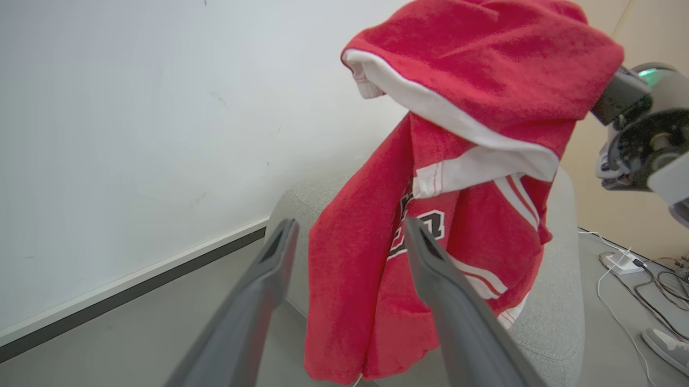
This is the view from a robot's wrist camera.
Do you think the seat at (560,312) or pixel (184,188) is closer to the camera? Answer in a sentence.
Answer:
The seat at (560,312) sits closer.
Do you think pixel (531,109) or pixel (178,213) is closer to the camera? Answer in a sentence.
Answer:
Pixel (531,109) sits closer.
Do you think pixel (492,337) or pixel (259,45) is closer to the camera? Answer in a sentence.
Answer:
Pixel (492,337) sits closer.
